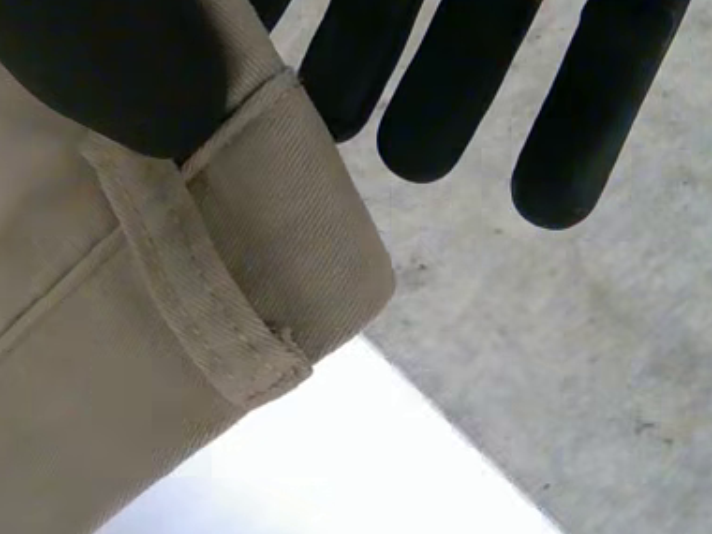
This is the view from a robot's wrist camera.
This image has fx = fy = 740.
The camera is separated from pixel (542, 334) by 58.5 cm.
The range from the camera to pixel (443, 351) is 61.7 cm.
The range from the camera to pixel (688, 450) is 56.0 cm.
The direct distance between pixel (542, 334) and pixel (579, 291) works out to 4.5 cm.
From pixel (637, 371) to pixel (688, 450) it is 6.6 cm.
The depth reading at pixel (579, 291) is 56.8 cm.
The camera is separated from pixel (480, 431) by 61.3 cm.
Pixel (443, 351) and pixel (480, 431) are 7.0 cm apart.
